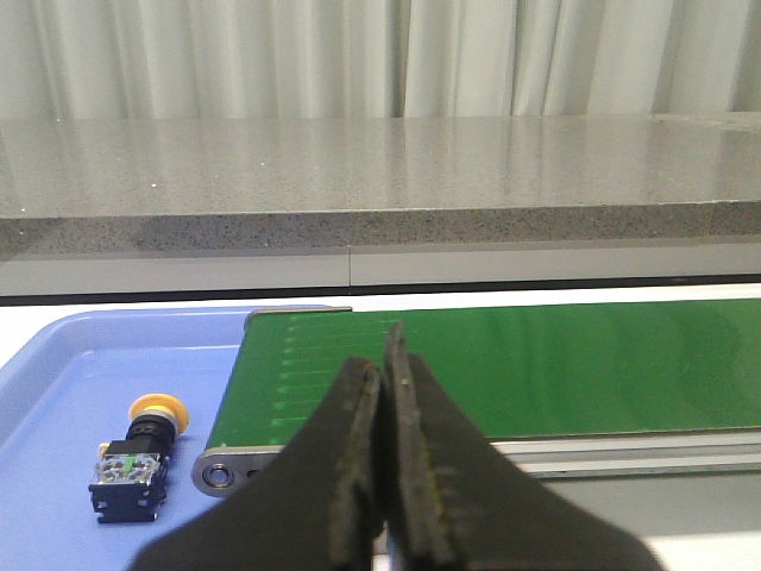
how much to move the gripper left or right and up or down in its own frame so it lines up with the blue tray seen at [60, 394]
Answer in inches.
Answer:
9.4 in to the left, 7.0 in down
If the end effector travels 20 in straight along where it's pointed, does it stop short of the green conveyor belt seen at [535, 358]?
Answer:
nope
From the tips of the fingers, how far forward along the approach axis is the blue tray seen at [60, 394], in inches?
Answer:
11.4 in
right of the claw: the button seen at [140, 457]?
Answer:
nope
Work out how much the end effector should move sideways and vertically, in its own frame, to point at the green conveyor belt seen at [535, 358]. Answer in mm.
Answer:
100 mm to the right, 114 mm down
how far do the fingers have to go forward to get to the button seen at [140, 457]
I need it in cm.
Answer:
18.3 cm
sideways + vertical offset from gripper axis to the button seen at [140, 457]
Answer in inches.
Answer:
5.3 in to the left, 6.0 in down
